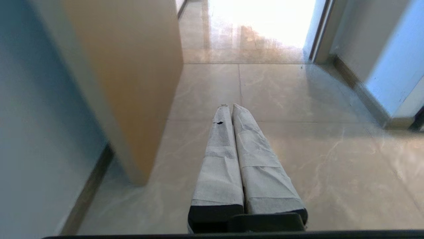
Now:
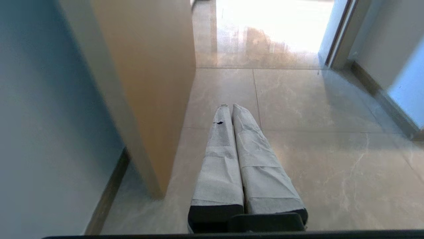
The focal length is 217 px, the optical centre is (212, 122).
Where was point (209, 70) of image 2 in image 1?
[196, 66]
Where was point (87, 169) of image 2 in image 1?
[71, 156]
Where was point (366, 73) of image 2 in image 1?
[346, 67]
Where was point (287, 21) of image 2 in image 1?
[275, 18]
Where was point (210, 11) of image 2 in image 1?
[201, 9]
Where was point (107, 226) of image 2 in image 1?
[91, 212]
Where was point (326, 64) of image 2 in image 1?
[309, 59]
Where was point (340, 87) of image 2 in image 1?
[322, 80]
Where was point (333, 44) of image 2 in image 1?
[315, 39]
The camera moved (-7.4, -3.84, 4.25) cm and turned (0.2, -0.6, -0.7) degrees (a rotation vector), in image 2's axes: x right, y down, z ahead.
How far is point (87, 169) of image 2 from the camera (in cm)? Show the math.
Same point in image 1: (71, 156)
Lens distortion: small
Without the rotation = (71, 156) rotated by (-0.2, 0.6, 0.7) degrees = (74, 155)
Disparity in y = 155 - 169 = -14 px
Pixels from centre = 155 - 122 = 33 px
Depth = (focal length * move down - pixels from centre * move ahead) / disparity = (217 * (-3.84) - 33 * 4.25) / (-14) = (-833.28 - 140.25) / (-14) = -973.53 / (-14) = 69.5 cm
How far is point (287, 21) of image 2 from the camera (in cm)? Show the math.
Same point in image 1: (275, 18)
Lens distortion: small
Without the rotation = (275, 18) rotated by (-0.2, 0.6, 0.7) degrees = (279, 19)
Disparity in x = 279 - 287 = -8 px, too small to triangulate
Estimated depth ≈ 222.1 cm
